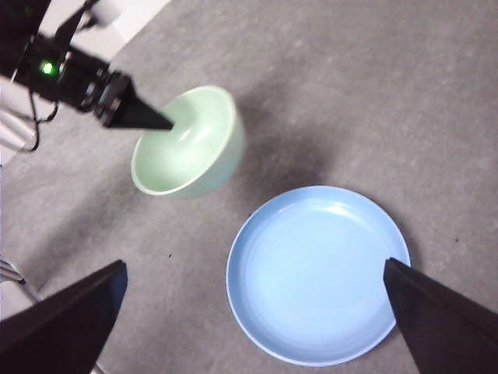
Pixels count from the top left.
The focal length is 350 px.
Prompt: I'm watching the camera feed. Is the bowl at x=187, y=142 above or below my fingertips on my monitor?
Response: above

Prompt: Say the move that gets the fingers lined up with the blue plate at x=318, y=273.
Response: right: 7.2 centimetres and down: 16.4 centimetres

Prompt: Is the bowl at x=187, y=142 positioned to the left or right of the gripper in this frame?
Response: left

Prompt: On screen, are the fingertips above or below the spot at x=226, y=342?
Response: above

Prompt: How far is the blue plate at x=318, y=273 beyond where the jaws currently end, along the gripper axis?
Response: 23.1 centimetres

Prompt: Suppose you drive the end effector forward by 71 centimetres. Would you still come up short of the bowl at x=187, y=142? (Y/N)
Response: N

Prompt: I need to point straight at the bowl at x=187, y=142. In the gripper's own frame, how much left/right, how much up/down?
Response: left: 8.3 centimetres and down: 3.3 centimetres

